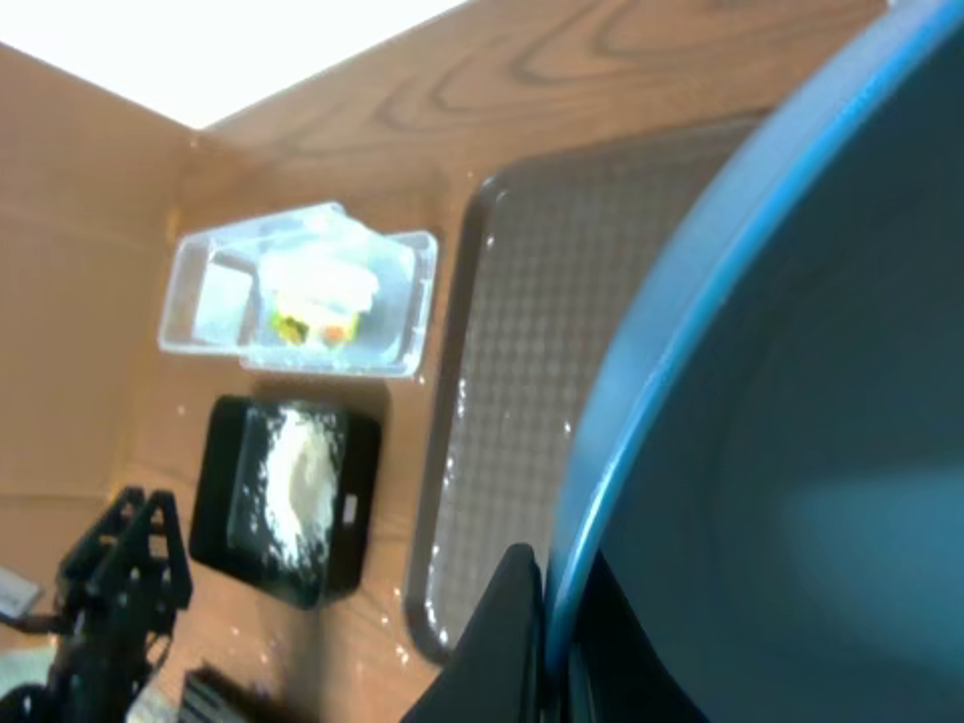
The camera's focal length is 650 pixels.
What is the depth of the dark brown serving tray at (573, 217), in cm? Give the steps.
Real size ≈ 40.9 cm
Edge pixels: (405, 595), (624, 141)
Apparent size = √((624 - 405)² + (595 - 141)²) = 504 px
Depth = focal length × real size / apparent size = 650 × 40.9 / 504 = 52.7 cm
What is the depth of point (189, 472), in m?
0.846
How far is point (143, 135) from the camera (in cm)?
101.1
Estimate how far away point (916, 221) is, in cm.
11.4
